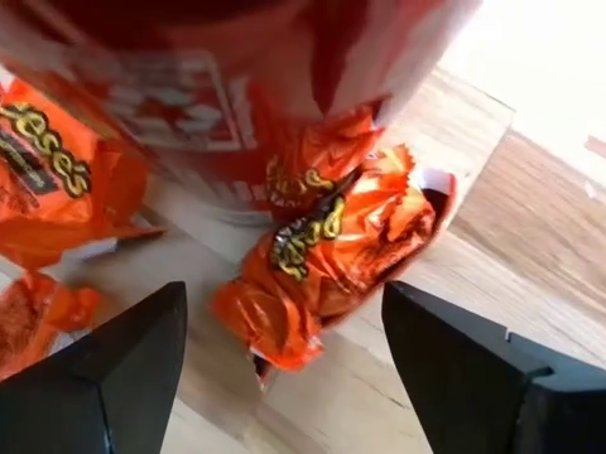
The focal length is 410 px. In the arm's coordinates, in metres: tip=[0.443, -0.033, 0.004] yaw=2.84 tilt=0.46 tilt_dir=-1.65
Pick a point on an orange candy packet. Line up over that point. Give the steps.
Orange candy packet: at (48, 178)
Where the gripper would land: (292, 296)
Error right in the image ~ -0.059 m
Error up in the image ~ 0.030 m
Image right, in the arm's axes = (cos(yaw), sin(yaw)) = (cos(2.84), sin(2.84)) = (-0.955, 0.297)
Image up, in the arm's axes = (-sin(yaw), cos(yaw)) = (-0.297, -0.955)
Move = error right * image right + error up * image up = -0.059 * (-0.955, 0.297) + 0.030 * (-0.297, -0.955) = (0.047, -0.046) m
New position = tip + move = (0.443, -0.033) + (0.047, -0.046) = (0.490, -0.079) m
Distance to move = sqrt(0.047**2 + (-0.046)**2) = 0.066 m
Lined up before the move (within 0.02 m)? 0.066 >= 0.02, so no
